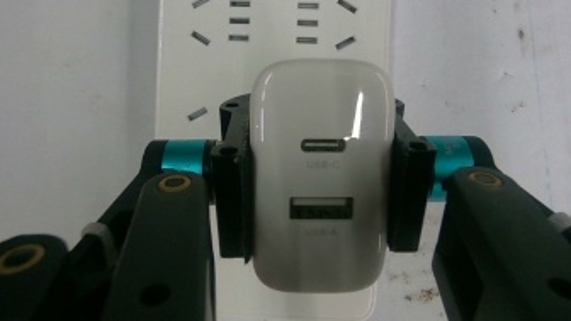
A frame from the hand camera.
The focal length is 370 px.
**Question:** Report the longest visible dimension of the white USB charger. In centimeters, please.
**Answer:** 4.8 centimeters

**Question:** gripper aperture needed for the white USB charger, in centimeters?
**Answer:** 2.7 centimeters

